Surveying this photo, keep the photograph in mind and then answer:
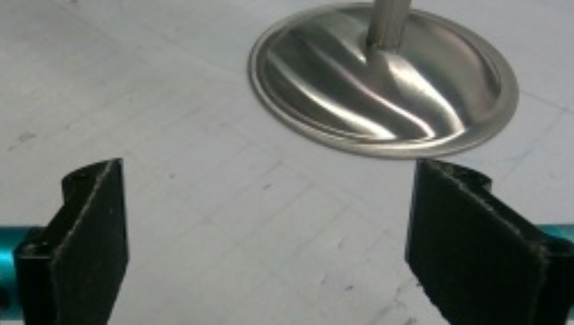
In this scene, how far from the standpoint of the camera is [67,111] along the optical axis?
10.19 inches

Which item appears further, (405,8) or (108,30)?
(108,30)

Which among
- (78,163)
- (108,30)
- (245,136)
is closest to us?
(78,163)

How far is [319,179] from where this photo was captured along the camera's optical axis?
0.765 feet

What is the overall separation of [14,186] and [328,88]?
0.167 m

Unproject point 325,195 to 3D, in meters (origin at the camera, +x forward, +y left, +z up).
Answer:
(0.226, -0.017, -0.015)

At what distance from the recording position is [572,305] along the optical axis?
0.246ft

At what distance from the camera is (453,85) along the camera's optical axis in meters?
0.278

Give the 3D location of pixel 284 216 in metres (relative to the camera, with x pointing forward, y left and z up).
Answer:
(0.216, 0.002, -0.023)

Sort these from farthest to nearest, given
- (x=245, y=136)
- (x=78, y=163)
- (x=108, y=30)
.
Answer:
(x=108, y=30) → (x=245, y=136) → (x=78, y=163)

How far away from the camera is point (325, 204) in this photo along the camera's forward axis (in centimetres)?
22.3

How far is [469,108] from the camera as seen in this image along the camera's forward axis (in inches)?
10.54

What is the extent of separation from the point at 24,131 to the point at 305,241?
0.157m

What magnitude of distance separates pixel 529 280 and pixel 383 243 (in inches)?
5.38

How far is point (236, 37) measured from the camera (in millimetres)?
317

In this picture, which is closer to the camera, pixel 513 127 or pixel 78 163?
pixel 78 163

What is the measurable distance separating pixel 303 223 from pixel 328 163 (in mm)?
39

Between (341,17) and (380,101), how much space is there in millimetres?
90

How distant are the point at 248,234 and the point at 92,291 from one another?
0.435 feet

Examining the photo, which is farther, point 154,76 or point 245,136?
point 154,76

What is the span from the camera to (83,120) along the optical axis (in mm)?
253

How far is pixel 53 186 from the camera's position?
219mm

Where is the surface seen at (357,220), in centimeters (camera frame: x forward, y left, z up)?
(21.7, -2.9, -2.5)
